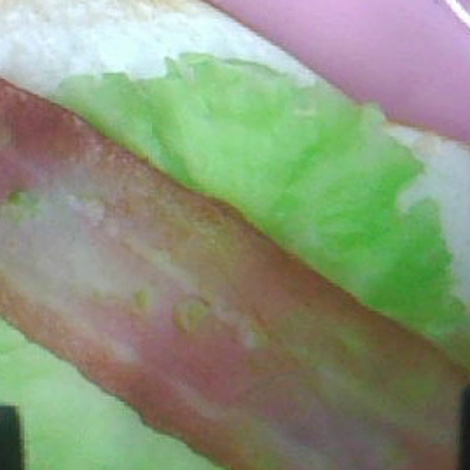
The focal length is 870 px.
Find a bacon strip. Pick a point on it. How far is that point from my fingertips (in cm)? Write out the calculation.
Where the fingertips would meet: at (230, 457), depth ≈ 12.0 cm
Bacon strip: at (121, 269), depth ≈ 17.6 cm
Ahead = object depth − fingertip depth = 17.6 − 12.0 = 5.6 cm
Right of the fingertips ≈ -2.2 cm
Down from the fingertips ≈ -2.3 cm
Total distance = √(ahead² + right² + down²) = √(5.6² + (-2.2)² + (-2.3)²) = 6.4 cm
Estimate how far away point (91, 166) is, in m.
0.175
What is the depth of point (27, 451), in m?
0.174
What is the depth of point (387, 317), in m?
0.171
